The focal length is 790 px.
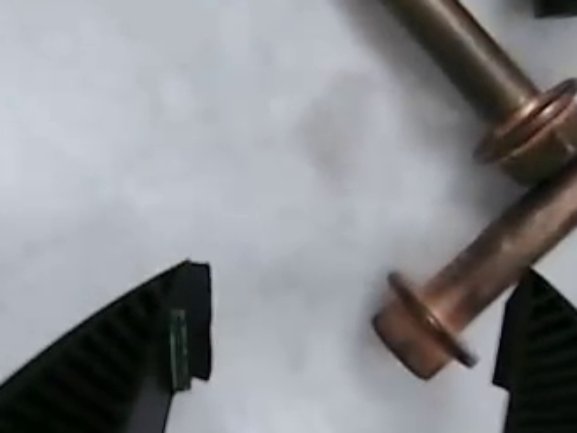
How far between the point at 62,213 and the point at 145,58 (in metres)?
0.034

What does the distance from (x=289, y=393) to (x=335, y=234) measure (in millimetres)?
32

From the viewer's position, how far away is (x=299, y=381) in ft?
0.497

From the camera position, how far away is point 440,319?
0.135 meters

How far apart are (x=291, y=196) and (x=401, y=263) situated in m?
0.023

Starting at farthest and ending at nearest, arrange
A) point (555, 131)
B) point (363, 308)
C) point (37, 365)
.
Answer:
point (363, 308) → point (555, 131) → point (37, 365)

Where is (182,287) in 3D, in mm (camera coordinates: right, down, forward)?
(-16, 11, 123)

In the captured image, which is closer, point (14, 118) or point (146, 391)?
point (146, 391)

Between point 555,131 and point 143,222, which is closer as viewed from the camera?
point 555,131

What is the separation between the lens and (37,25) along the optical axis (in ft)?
0.472

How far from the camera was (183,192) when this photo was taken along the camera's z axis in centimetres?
14.7

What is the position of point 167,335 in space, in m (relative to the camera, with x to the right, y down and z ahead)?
(-0.018, 0.017, 0.116)

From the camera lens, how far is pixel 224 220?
0.147 m

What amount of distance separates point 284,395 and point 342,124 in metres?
0.052

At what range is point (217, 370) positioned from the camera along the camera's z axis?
0.500 ft

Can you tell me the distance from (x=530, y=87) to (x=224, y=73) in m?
0.052

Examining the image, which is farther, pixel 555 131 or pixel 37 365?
pixel 555 131

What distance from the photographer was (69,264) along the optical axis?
0.151 m

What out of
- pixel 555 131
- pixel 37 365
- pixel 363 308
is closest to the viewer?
pixel 37 365

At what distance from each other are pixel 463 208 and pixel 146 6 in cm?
6.8

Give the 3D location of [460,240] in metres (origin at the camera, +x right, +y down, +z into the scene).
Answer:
(0.031, 0.004, 0.144)

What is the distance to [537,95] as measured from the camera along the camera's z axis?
0.129m

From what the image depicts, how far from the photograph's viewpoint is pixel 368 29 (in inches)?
5.48
